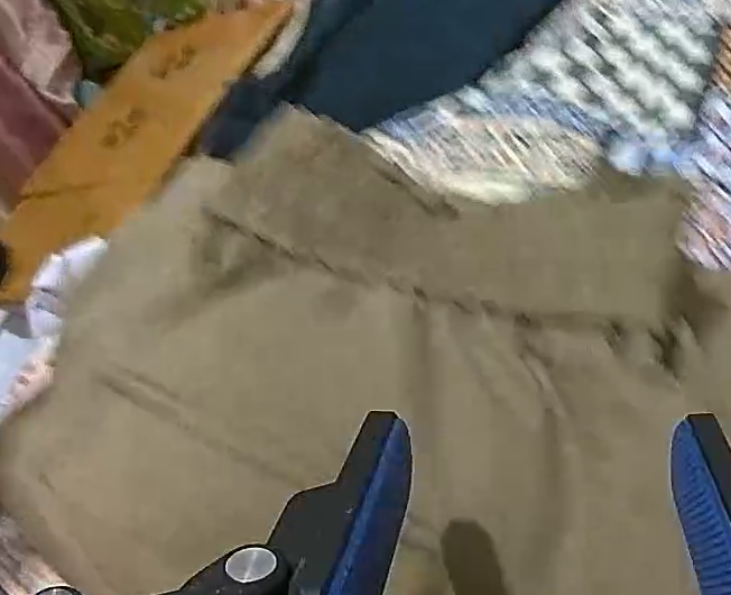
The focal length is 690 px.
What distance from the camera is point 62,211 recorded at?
2.584ft

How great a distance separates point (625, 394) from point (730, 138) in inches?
7.69

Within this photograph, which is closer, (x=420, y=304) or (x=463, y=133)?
(x=420, y=304)

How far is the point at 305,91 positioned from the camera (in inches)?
20.97

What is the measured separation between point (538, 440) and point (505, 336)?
0.03 meters

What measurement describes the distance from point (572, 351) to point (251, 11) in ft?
2.92

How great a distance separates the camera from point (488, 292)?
189 mm

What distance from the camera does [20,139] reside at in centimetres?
164.6

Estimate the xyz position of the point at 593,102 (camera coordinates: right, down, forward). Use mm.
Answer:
(111, -97, 322)

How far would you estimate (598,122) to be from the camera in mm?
309

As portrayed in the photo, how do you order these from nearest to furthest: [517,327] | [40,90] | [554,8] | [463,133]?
[517,327] → [463,133] → [554,8] → [40,90]

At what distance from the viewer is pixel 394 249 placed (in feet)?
0.69

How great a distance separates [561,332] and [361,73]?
38.6 centimetres

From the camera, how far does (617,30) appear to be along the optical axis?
1.172 ft

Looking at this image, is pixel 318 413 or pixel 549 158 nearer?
pixel 318 413

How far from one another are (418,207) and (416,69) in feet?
0.97

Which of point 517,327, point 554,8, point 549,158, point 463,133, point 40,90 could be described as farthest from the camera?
point 40,90

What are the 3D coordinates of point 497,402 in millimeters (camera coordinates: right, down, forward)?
(32, 26, 169)

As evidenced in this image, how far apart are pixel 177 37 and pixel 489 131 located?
2.737ft

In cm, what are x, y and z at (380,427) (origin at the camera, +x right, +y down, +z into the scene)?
(0.2, 2.1, 11.3)

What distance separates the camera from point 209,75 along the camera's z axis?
0.83 metres

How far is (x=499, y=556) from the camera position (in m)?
0.14

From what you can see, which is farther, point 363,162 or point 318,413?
point 363,162
